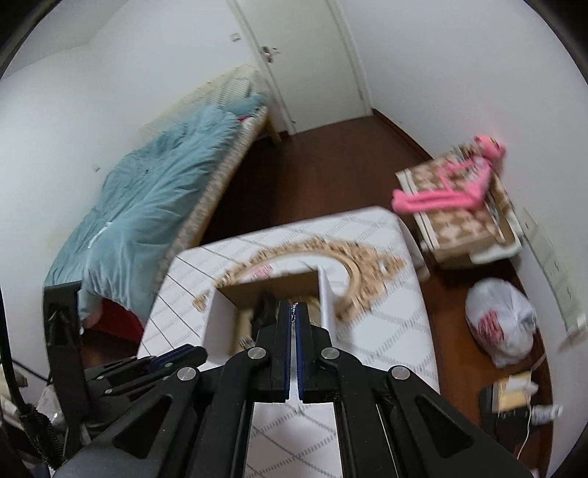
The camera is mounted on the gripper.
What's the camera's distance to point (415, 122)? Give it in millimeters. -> Approximately 1128 mm
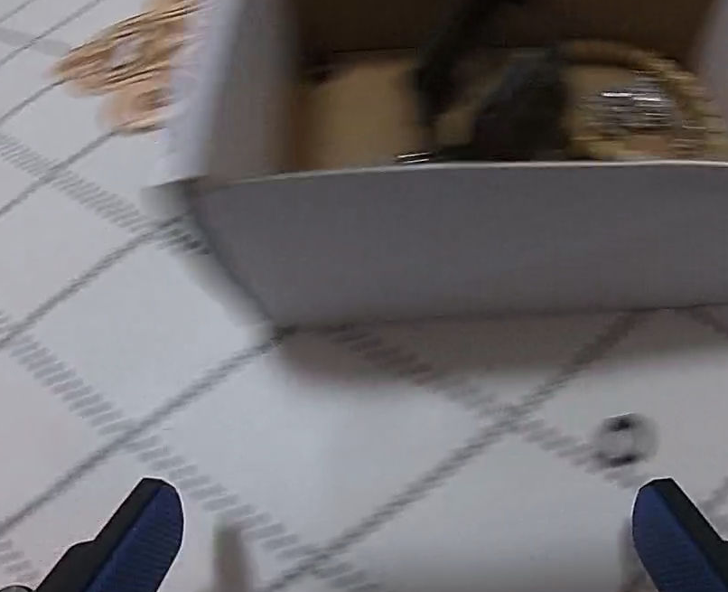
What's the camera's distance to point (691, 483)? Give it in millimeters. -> Approximately 129 mm
